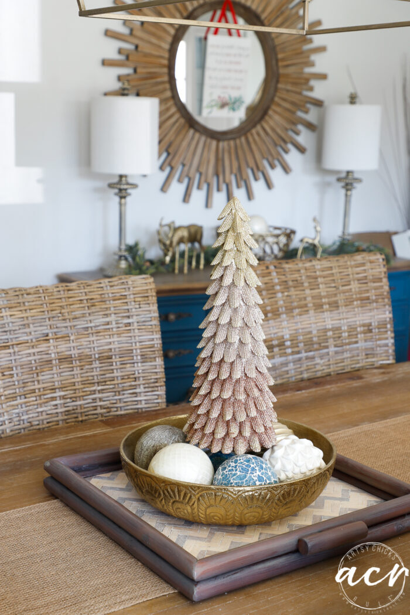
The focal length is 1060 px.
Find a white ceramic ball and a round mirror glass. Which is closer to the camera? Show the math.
White ceramic ball: at (183, 464), depth ≈ 172.5 cm
Round mirror glass: at (220, 71), depth ≈ 378.7 cm
Compare the depths: 172.5 < 378.7
Answer: white ceramic ball
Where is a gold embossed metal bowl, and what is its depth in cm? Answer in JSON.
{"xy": [226, 497], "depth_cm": 167.6}
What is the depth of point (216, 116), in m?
3.806
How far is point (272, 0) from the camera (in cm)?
380.8
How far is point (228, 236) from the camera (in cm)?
182.5
